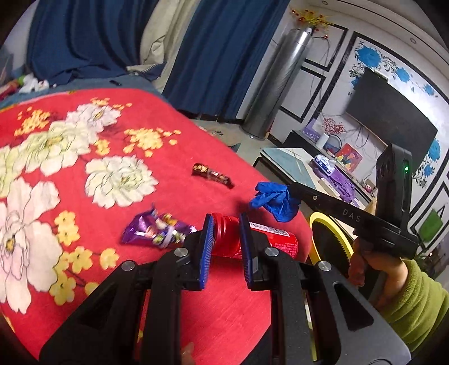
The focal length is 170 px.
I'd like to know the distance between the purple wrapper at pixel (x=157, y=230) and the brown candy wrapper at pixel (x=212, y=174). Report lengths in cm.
It comes to 16.3 centimetres.
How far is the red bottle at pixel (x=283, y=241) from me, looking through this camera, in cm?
About 14.2 centimetres.
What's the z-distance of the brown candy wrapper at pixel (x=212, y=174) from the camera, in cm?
It's roughly 29.7 centimetres from the lens.
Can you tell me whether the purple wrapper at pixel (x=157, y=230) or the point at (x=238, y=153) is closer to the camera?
The purple wrapper at pixel (x=157, y=230) sits closer.
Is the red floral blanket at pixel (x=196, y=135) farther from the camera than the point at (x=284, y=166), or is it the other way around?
I think the point at (x=284, y=166).
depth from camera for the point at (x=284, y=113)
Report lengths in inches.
93.1 inches from the camera.
